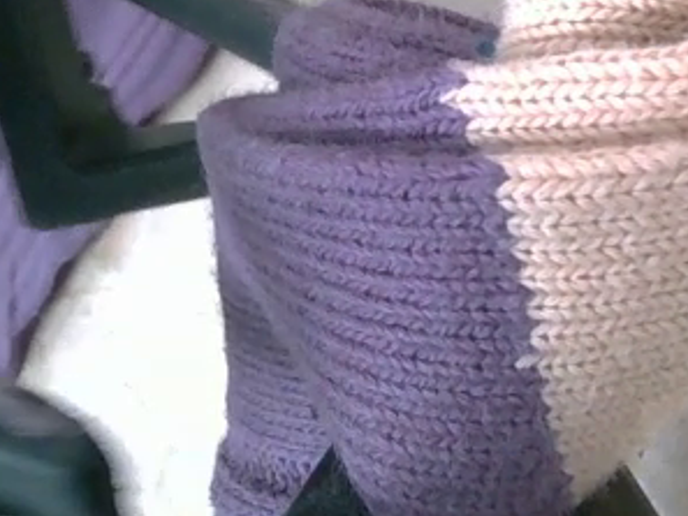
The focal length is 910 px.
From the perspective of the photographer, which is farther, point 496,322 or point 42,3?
point 42,3

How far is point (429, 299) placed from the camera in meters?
0.063

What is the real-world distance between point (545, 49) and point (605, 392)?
25 millimetres

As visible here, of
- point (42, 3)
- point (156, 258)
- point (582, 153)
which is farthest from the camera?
point (156, 258)

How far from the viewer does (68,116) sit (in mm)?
153

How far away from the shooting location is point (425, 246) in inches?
2.42

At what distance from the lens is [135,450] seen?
11.61 inches

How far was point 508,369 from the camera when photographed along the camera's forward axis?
0.208 feet

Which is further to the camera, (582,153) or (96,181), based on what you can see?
(96,181)

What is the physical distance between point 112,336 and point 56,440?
0.809 ft

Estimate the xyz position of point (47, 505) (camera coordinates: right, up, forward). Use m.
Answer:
(-0.021, -0.018, 0.072)

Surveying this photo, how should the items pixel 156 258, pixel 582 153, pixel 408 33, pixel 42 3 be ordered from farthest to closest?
1. pixel 156 258
2. pixel 42 3
3. pixel 408 33
4. pixel 582 153

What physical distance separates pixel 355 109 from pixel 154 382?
23.2 centimetres

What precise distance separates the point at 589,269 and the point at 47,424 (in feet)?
0.132

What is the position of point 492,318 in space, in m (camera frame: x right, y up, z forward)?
(0.010, -0.004, 0.062)

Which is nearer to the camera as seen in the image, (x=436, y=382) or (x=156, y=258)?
(x=436, y=382)

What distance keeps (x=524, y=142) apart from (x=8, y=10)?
105 millimetres

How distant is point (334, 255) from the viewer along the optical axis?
0.223ft

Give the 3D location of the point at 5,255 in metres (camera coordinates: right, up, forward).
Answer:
(-0.125, 0.002, 0.360)

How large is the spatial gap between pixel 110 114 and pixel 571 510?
11.5cm

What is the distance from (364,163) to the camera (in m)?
0.064

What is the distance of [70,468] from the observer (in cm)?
7.0

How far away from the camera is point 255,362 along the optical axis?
0.341ft
